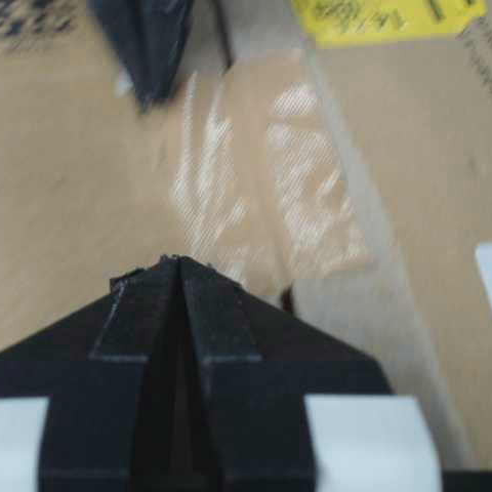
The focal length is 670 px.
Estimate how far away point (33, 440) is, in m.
0.079
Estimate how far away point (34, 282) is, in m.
0.176
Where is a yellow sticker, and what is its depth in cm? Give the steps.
Pixel: (338, 23)
Edge pixels: (301, 23), (468, 23)
Size in the image = 468 - 301 = 167 px
Actual size ≈ 5.0 cm
Depth = focal length · actual size / size in the image = 670 · 5.0 / 167 = 20.1 cm
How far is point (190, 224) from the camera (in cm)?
17.9
